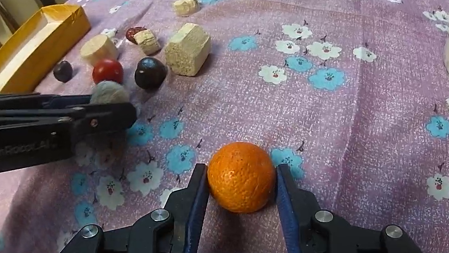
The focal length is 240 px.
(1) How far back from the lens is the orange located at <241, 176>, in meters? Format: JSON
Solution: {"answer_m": 0.101}
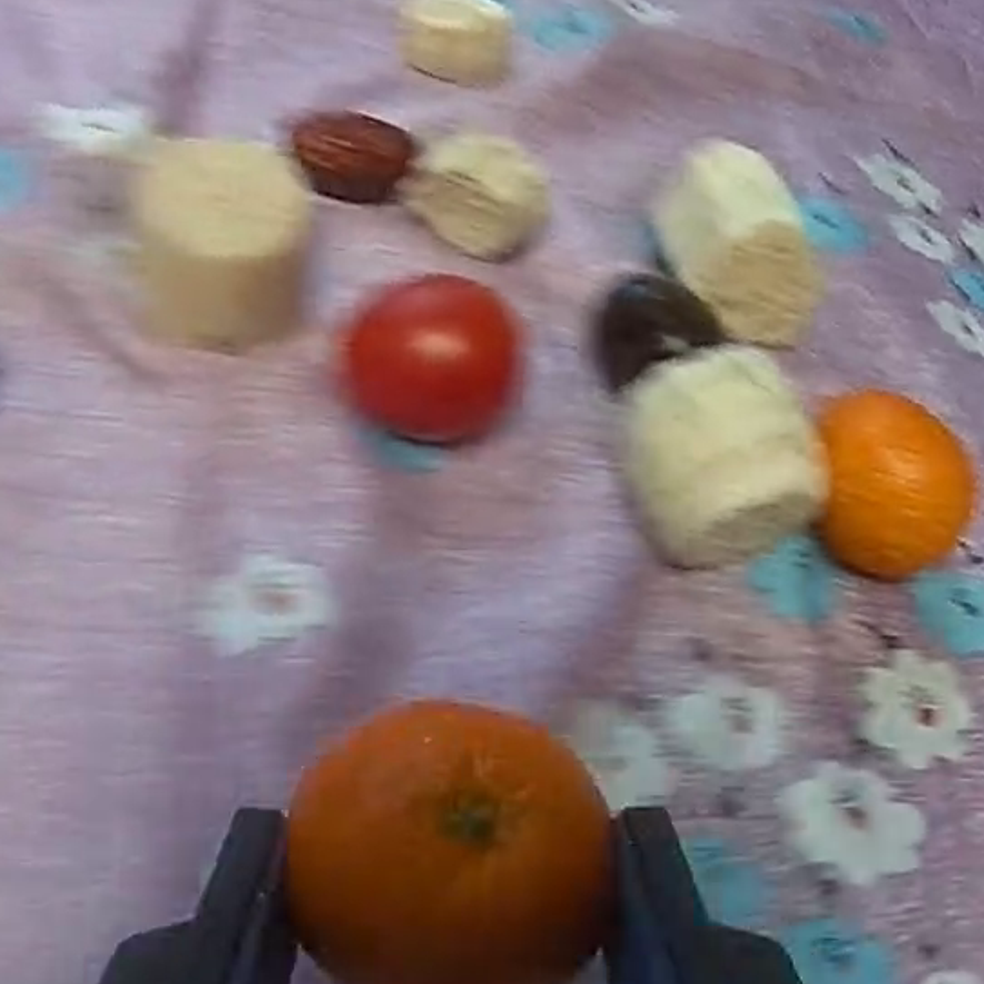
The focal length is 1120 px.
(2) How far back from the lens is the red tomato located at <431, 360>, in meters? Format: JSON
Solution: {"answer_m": 0.184}
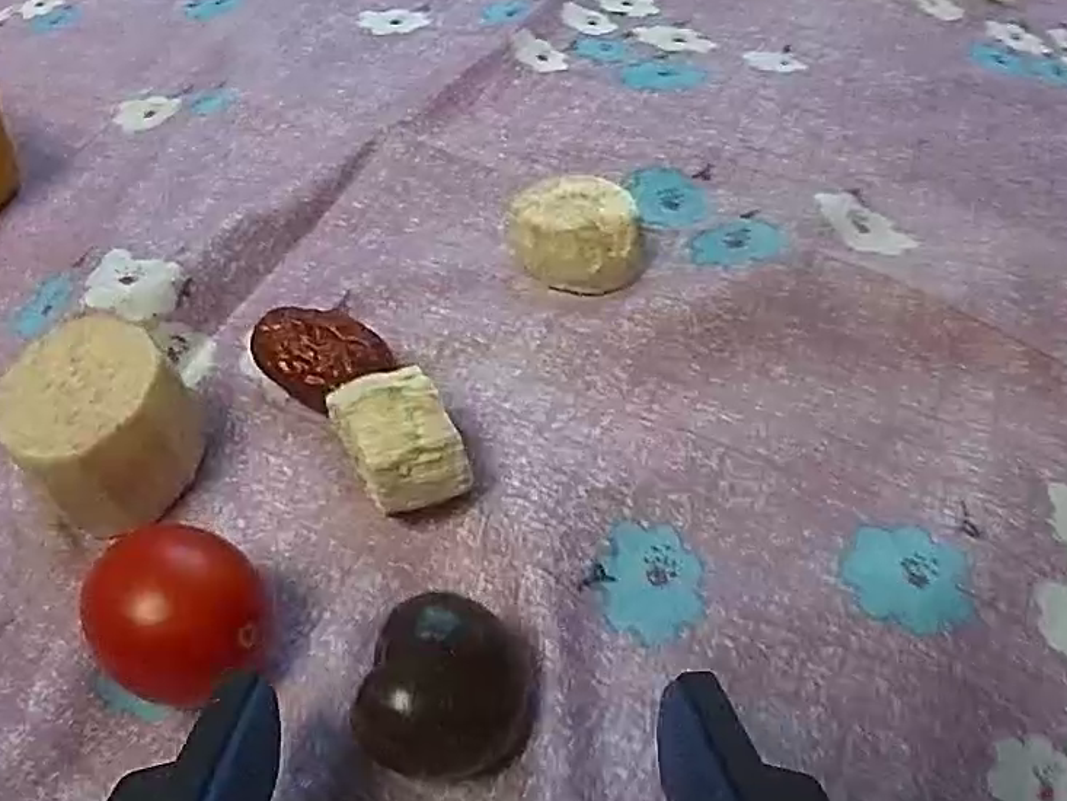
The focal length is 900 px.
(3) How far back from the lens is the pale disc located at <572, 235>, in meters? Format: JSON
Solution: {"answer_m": 0.186}
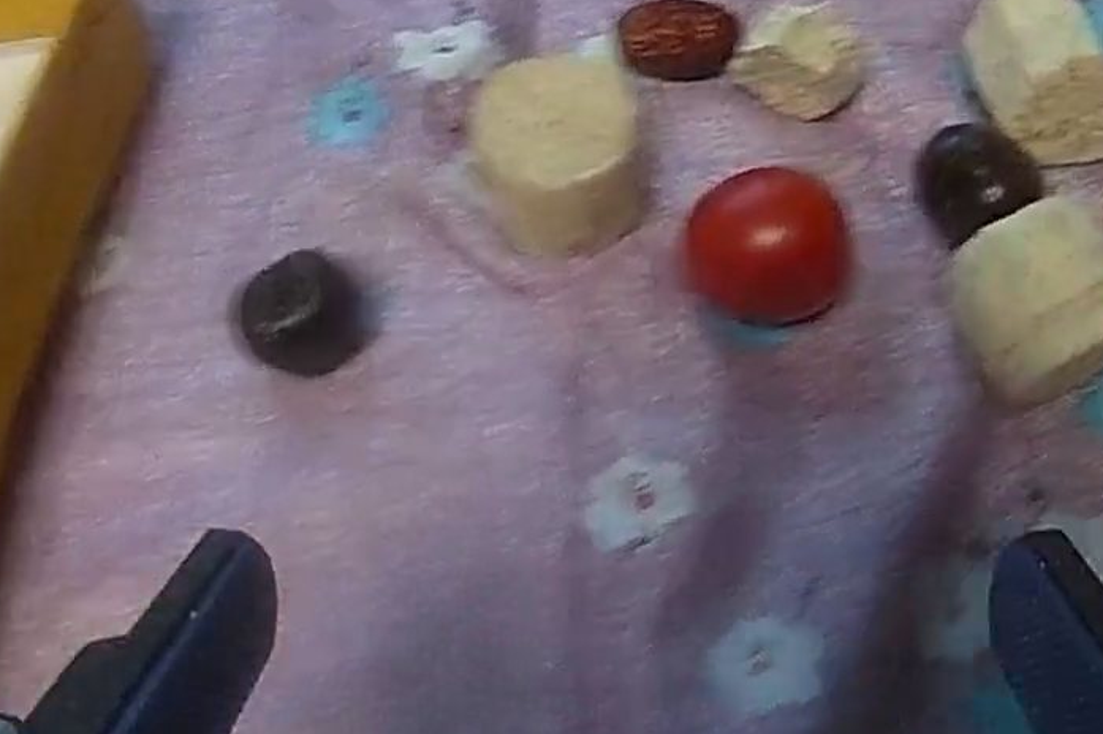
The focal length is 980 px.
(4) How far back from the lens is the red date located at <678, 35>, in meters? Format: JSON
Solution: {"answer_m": 0.213}
